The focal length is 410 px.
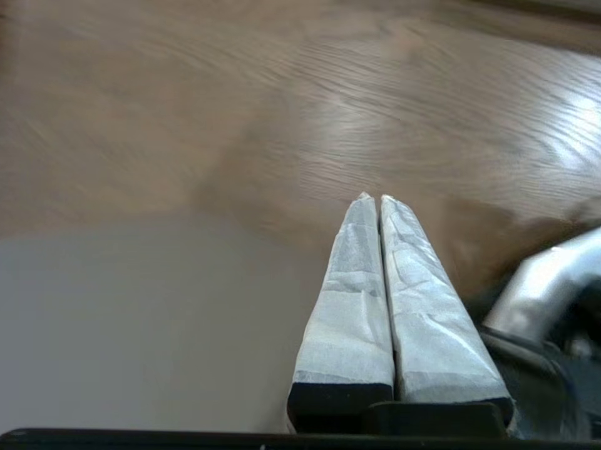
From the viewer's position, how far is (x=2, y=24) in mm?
1370

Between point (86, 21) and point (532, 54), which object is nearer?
point (532, 54)

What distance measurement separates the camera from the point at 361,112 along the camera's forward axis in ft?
3.25

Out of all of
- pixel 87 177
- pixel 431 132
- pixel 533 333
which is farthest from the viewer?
pixel 87 177

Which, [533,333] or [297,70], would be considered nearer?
[533,333]

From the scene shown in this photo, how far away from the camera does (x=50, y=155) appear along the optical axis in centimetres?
137.3

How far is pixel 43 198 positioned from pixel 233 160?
71.4 centimetres

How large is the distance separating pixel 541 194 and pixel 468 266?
0.23 metres

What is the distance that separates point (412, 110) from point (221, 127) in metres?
0.52

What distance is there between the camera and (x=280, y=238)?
3.664 feet

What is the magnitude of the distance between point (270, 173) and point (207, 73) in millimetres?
323

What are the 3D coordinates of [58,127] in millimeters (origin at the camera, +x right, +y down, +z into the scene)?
(-750, -304, 1346)

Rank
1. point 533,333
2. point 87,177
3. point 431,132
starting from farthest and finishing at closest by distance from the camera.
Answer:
1. point 87,177
2. point 431,132
3. point 533,333

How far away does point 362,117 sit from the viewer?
991 millimetres

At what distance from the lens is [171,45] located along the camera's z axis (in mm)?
1159

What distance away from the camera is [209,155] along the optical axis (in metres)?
1.16

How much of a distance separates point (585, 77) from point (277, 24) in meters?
0.72

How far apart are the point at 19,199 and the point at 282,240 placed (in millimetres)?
954

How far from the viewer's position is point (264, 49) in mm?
1061

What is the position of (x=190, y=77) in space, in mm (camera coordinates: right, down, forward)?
(-297, -405, 1151)

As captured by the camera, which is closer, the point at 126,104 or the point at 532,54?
the point at 532,54

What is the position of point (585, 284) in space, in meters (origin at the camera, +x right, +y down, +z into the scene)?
(0.480, 0.100, 0.635)

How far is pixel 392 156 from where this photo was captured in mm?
976
